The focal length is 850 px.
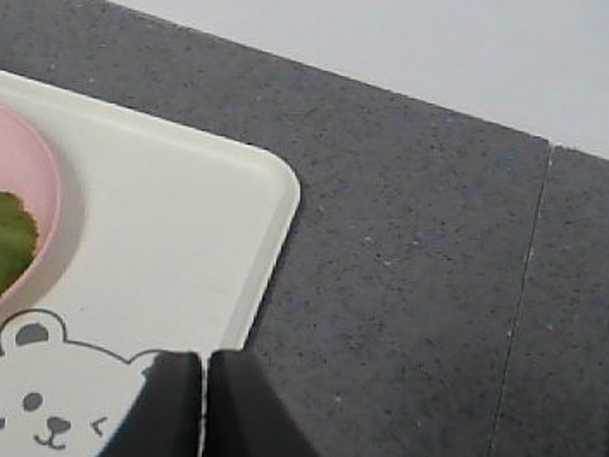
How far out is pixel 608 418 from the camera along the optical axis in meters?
0.474

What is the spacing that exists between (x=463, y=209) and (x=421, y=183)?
0.101 ft

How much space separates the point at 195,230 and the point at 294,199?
0.063m

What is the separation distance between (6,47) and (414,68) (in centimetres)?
28.7

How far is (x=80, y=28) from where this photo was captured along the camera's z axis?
60.9 cm

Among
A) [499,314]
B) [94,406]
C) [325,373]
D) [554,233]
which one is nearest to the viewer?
[94,406]

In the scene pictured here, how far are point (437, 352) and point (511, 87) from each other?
0.682 ft

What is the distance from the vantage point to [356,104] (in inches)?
23.86

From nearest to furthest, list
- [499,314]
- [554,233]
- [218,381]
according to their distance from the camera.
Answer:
[218,381], [499,314], [554,233]

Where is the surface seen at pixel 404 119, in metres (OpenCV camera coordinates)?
(0.069, -0.076, 0.604)

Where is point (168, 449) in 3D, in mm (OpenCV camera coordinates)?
(-14, 23, 88)

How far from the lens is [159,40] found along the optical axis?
615 mm

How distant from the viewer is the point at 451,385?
1.537ft

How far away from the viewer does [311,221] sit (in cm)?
52.5

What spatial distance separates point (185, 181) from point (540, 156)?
0.246 metres

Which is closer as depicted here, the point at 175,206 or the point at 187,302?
the point at 187,302

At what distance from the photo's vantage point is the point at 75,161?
517 mm

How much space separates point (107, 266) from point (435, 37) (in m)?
0.269

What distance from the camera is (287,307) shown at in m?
0.480

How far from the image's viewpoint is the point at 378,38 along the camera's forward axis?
59.1 centimetres

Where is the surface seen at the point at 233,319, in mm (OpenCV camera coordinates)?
(-38, 50, 461)

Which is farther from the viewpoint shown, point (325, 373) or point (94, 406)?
point (325, 373)

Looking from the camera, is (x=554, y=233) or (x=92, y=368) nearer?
(x=92, y=368)
